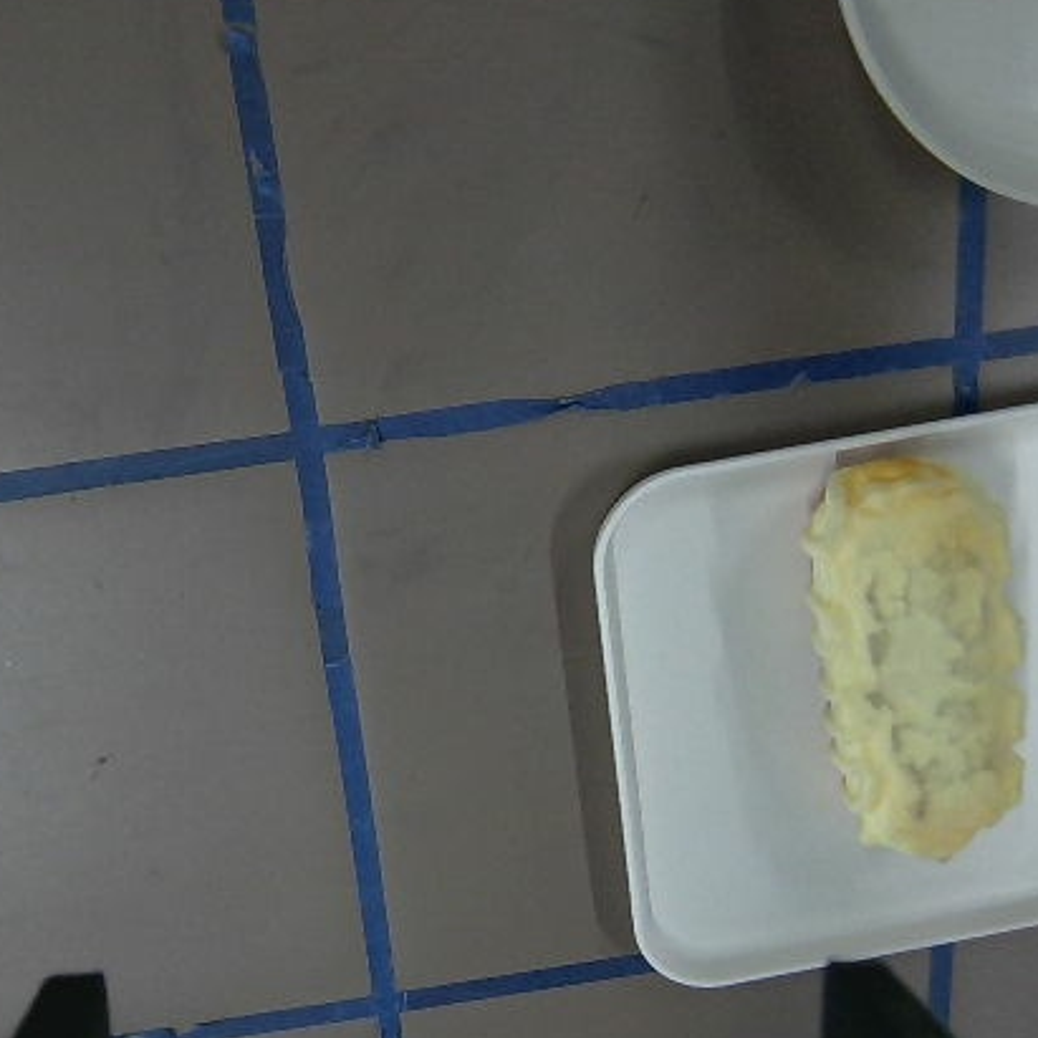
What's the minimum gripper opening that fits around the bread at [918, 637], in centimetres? About 6.8 centimetres.
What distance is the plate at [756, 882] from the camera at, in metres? That's 0.478 metres.
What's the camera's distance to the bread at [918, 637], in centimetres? The bread at [918, 637] sits about 40.4 centimetres away.
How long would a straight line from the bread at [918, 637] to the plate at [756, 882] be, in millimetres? Estimated: 133 millimetres.
